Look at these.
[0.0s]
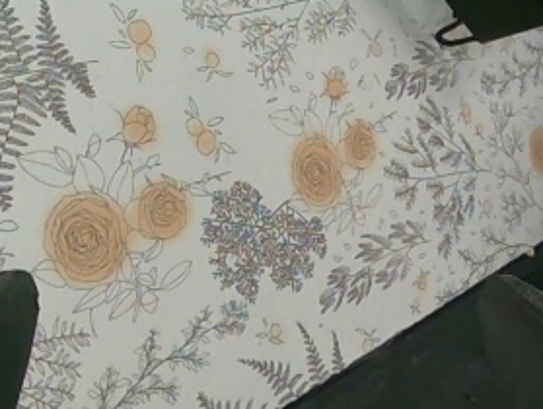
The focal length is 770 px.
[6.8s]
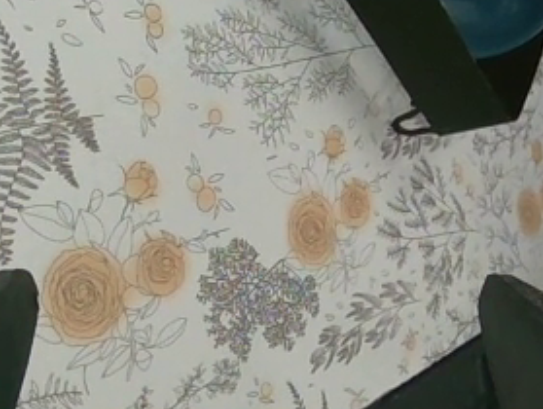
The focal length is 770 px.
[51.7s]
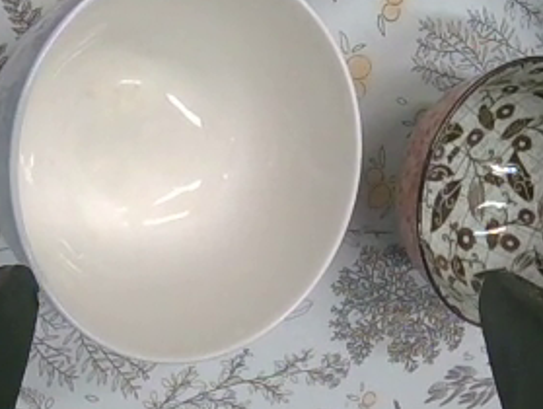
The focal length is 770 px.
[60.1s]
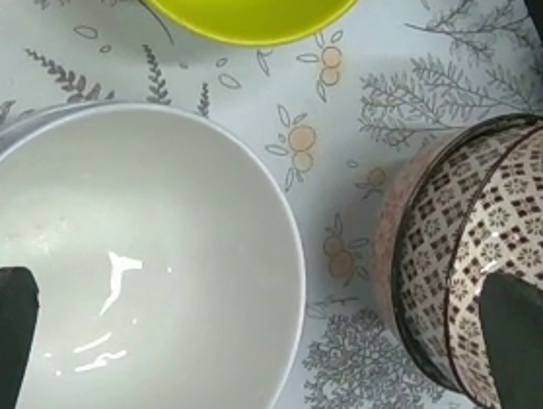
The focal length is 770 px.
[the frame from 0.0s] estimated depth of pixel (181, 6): 36.6 centimeters
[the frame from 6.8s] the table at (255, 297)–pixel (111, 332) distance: 8.6 centimeters
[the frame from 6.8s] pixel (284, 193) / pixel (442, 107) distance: 11.3 centimeters
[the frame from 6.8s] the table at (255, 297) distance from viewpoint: 38.7 centimeters
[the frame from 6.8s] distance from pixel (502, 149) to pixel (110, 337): 37.4 centimeters
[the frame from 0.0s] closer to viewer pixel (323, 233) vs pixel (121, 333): pixel (121, 333)
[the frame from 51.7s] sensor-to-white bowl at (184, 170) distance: 27.4 centimeters
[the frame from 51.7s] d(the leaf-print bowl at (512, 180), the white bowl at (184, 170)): 17.7 centimeters
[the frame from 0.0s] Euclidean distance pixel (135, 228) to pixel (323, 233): 12.2 centimeters
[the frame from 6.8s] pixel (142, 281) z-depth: 34.0 centimeters
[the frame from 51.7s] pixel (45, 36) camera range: 19.1 centimeters
